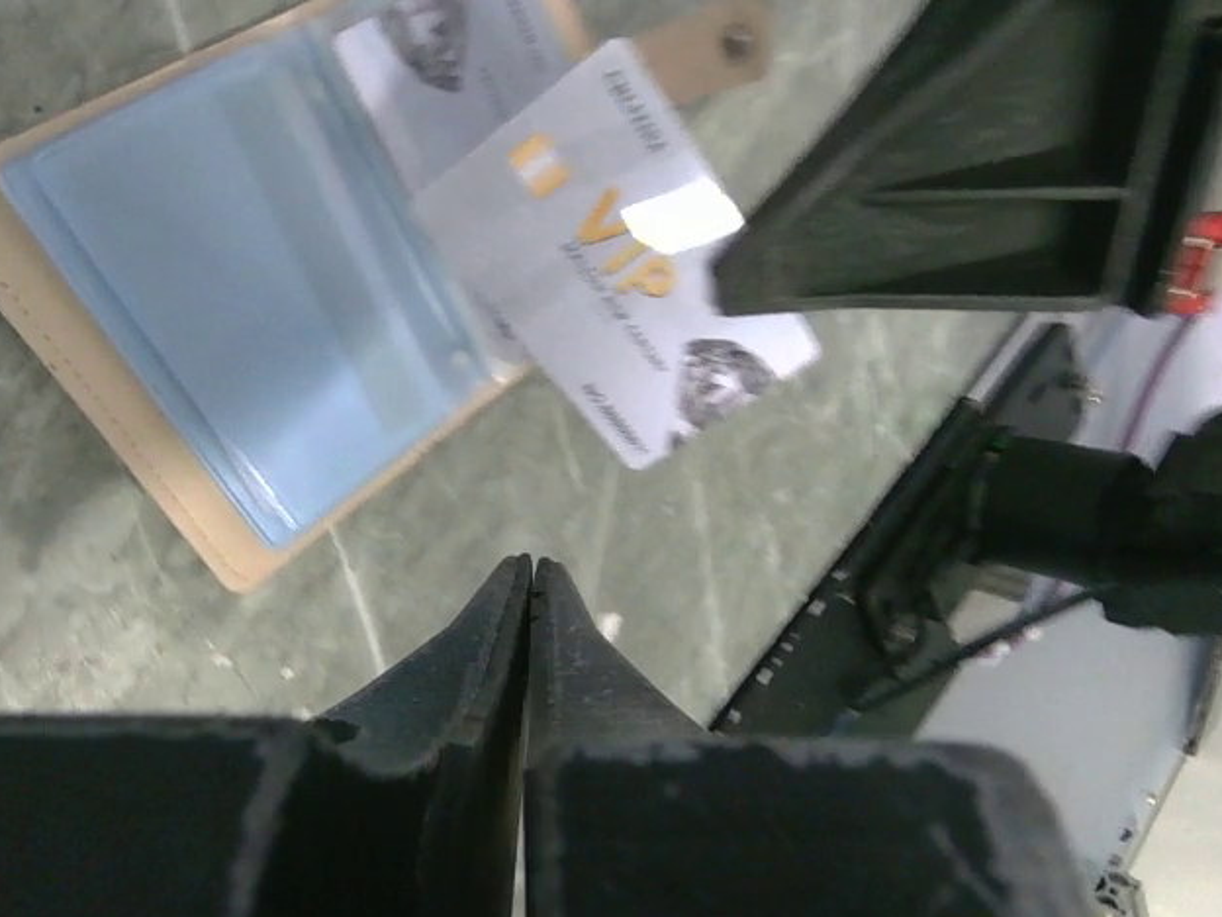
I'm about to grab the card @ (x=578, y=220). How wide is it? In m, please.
approximately 0.054 m
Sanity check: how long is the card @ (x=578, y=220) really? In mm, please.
approximately 81 mm
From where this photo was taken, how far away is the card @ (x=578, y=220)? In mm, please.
approximately 176 mm
